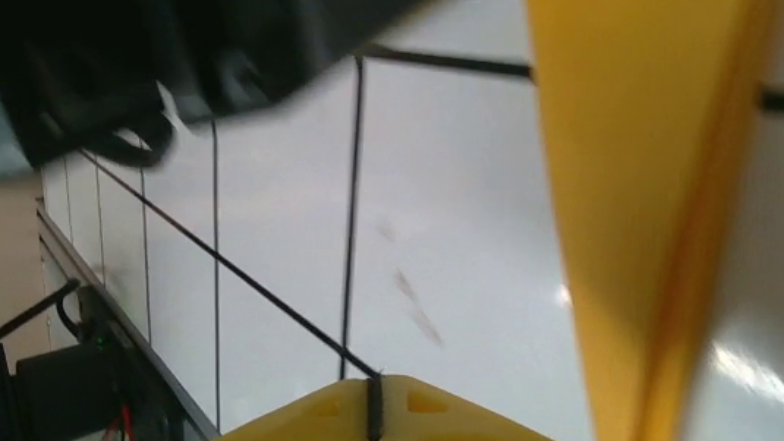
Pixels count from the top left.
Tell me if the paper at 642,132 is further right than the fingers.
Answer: Yes.
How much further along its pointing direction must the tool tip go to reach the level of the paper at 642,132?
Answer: Roughly 0.034 meters ahead of the tips.
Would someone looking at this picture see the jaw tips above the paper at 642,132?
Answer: No.
